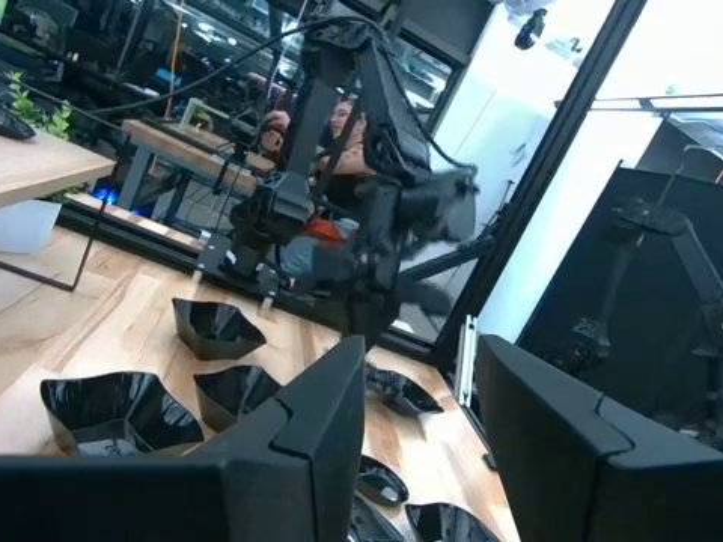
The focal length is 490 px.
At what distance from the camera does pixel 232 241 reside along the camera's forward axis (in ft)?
2.460

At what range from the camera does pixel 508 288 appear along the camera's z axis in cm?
391.1

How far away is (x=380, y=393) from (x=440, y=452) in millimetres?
103

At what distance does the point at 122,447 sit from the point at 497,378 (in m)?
0.355

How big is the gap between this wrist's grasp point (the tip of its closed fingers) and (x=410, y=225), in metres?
0.385

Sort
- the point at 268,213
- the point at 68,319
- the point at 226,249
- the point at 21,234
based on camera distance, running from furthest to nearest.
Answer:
1. the point at 226,249
2. the point at 268,213
3. the point at 21,234
4. the point at 68,319

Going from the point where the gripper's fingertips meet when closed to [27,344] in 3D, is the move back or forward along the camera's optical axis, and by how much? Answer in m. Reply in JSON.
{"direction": "forward", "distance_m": 0.321}

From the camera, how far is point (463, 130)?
437.7 cm

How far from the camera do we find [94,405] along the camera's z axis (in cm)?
36.5

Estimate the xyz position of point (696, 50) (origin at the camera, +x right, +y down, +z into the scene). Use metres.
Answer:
(2.131, -1.402, 3.008)

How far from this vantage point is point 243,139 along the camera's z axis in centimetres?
203.0

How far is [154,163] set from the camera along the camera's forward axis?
2.087 metres

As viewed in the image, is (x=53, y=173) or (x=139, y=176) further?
(x=139, y=176)

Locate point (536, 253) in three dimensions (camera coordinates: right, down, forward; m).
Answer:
(1.391, -0.136, 3.813)

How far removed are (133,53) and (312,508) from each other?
4.450 meters

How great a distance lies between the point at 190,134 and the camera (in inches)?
92.51

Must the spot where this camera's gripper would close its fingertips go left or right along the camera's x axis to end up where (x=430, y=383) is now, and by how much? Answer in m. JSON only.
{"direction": "right", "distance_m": 0.094}

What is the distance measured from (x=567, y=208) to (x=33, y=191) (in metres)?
3.860

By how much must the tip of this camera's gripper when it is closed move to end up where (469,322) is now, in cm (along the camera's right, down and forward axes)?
(16.7, 6.7, 70.5)

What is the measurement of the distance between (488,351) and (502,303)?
397.7 cm

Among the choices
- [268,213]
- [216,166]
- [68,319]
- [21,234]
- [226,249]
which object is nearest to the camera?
[68,319]

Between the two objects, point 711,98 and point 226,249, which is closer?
point 226,249

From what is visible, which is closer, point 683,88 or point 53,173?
point 53,173

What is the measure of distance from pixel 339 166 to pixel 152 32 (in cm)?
393.0

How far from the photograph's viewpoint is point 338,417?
0.072 meters

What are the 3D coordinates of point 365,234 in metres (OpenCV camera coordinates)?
(0.004, -0.036, 0.487)

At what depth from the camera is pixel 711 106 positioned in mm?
2912
